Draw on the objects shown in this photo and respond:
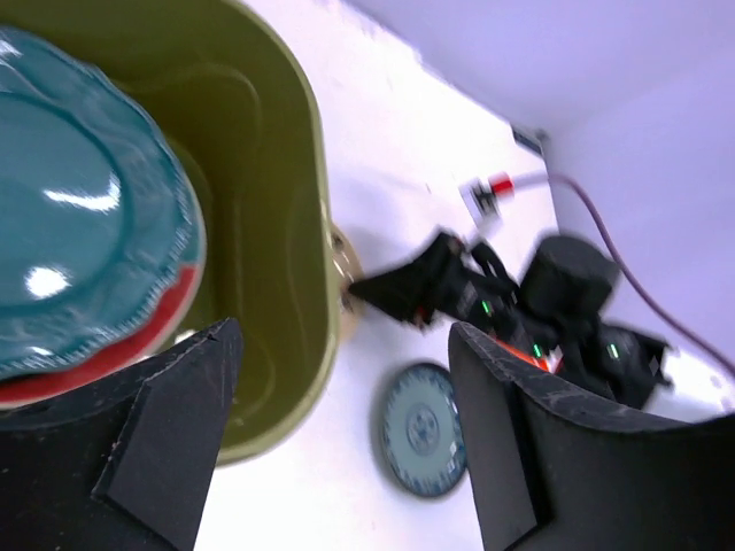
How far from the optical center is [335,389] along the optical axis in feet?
1.502

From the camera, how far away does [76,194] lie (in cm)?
27.6

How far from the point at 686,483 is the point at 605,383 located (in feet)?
1.208

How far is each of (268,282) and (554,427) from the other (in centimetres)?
26.6

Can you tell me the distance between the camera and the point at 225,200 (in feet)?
1.228

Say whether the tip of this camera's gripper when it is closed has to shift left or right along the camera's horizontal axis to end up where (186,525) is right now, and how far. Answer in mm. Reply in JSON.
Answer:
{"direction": "left", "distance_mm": 36}

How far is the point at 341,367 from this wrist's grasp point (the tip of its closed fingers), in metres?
0.328

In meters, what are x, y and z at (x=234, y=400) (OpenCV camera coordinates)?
(-0.076, 0.073, 0.274)

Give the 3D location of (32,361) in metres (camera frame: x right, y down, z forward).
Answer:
(-0.173, 0.043, 0.236)

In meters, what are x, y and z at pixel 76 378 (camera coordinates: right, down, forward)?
(-0.161, 0.056, 0.254)

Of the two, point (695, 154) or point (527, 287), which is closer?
point (527, 287)

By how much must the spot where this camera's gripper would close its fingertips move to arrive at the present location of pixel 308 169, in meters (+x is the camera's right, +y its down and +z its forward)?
(-0.027, -0.089, 0.144)

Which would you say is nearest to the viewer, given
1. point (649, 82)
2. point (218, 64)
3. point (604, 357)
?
point (218, 64)

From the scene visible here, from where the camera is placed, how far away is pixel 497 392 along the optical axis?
94mm

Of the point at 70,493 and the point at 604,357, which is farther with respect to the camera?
the point at 604,357

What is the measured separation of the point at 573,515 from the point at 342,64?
2.032 feet

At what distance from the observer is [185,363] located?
10.5 cm

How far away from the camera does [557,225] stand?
37.37 inches

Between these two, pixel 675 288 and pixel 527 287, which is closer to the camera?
pixel 527 287

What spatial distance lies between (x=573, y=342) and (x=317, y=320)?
0.236 metres

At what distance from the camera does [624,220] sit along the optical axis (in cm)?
85.2

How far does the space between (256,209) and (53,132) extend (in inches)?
5.28

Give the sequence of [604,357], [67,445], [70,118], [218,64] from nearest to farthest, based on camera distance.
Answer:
[67,445] < [70,118] < [218,64] < [604,357]

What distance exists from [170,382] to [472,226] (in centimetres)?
64.0

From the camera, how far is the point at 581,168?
929mm

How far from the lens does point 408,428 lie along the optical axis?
501 mm

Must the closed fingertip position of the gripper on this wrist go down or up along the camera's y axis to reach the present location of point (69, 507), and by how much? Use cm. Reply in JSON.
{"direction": "down", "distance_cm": 1.7}
